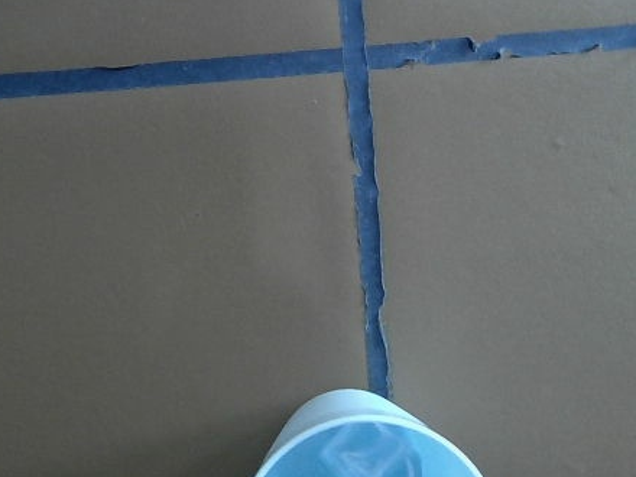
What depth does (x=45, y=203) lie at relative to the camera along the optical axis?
0.27 metres

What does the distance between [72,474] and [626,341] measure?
0.23 meters

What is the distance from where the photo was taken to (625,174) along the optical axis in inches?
10.82

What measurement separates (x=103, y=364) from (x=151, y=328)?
0.02m

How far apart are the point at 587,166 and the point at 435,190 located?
6.3cm

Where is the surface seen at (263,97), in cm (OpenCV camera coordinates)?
(-2.2, -5.7, 27.0)

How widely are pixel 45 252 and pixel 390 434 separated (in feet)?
0.51

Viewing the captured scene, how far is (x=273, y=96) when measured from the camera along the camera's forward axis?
0.27 metres

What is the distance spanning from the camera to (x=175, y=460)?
27.0cm

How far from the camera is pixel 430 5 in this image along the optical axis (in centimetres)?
27.1

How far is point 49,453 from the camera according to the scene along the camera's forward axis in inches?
10.58

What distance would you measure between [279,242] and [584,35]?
0.492 feet

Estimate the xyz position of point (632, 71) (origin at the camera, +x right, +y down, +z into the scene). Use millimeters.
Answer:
(128, -68, 274)

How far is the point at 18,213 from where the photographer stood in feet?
0.88

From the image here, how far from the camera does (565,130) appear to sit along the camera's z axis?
0.898 ft

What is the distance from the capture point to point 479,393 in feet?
0.90

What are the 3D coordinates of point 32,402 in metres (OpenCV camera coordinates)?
(-0.115, 0.066, 0.268)
